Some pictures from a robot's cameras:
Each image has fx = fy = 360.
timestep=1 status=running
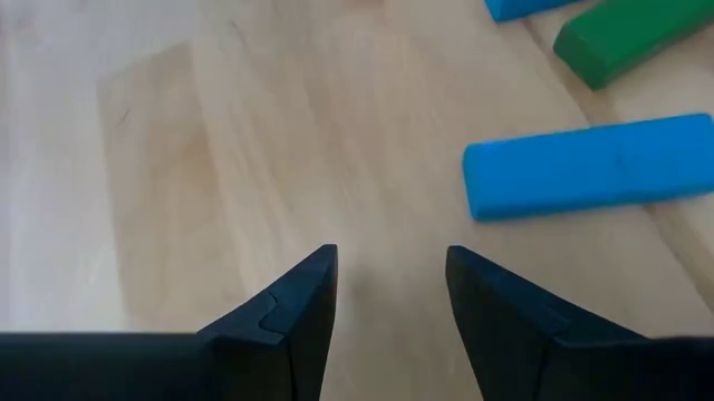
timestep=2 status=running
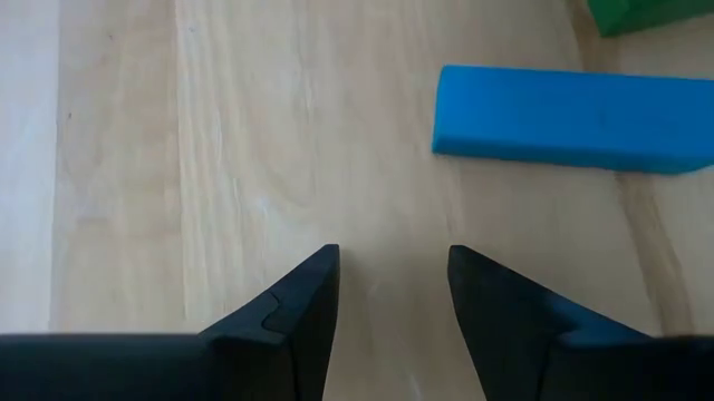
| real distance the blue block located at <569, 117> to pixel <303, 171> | 3.2 inches |
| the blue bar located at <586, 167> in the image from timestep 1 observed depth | 4.5 inches |
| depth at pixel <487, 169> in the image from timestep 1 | 4.7 inches |
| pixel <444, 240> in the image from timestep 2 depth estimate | 4.4 inches |
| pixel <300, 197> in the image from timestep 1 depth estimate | 5.5 inches |
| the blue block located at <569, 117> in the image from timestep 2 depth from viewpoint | 4.0 inches |
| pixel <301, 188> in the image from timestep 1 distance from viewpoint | 5.6 inches |
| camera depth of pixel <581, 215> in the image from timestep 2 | 4.3 inches |
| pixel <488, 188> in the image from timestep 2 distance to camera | 4.5 inches |
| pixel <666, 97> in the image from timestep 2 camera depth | 3.9 inches |
